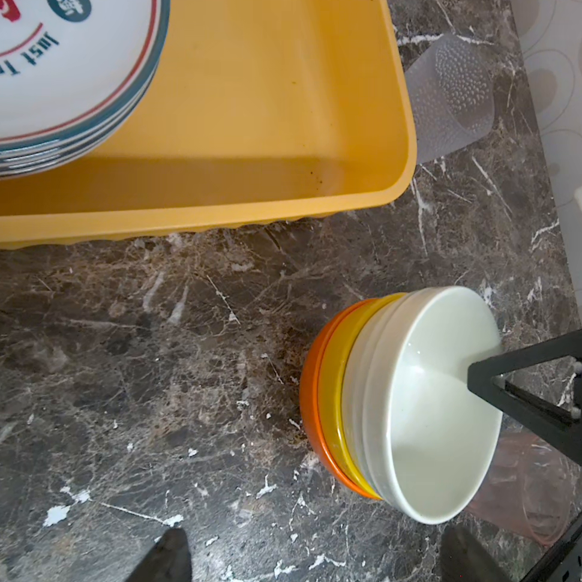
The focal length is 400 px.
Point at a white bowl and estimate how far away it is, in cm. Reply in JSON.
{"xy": [429, 429], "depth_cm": 25.2}
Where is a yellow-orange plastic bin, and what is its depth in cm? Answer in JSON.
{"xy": [269, 129], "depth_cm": 28.5}
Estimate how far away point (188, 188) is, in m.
0.245
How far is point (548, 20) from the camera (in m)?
0.578
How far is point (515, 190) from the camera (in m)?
0.488
